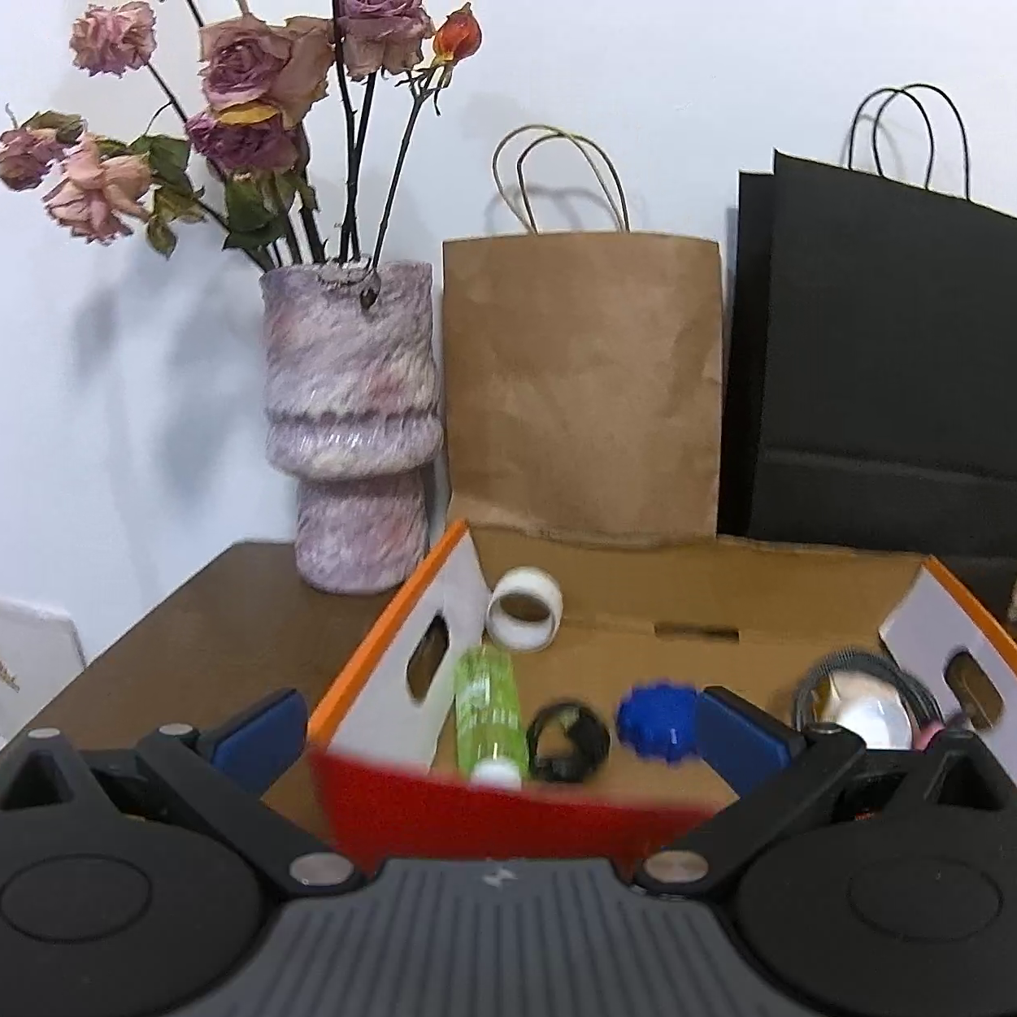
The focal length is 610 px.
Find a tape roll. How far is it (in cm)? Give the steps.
Pixel: (525, 588)
Edges: (524, 568), (524, 652)
Size in pixels = 652 - 568 = 84 px
Physical size ~ 5.3 cm
Distance from the camera = focal length * physical size / size in pixels = 610 * 5.3 / 84 = 38.5 cm
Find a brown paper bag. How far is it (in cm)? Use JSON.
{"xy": [584, 346], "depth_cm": 40.9}
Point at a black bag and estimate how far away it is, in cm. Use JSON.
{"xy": [891, 383], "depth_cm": 33.6}
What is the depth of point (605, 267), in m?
0.391
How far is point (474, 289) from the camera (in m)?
0.423
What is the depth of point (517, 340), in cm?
42.2
